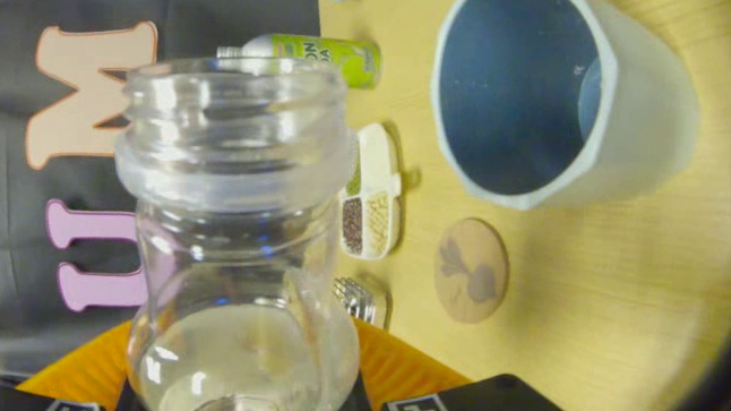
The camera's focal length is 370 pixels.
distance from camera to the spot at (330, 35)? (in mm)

530 millimeters

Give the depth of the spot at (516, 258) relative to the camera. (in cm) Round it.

24 centimeters

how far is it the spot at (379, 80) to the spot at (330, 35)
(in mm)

201 millimeters

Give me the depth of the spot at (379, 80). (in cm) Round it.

40 centimeters

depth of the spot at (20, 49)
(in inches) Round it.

19 inches

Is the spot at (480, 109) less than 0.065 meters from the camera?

No

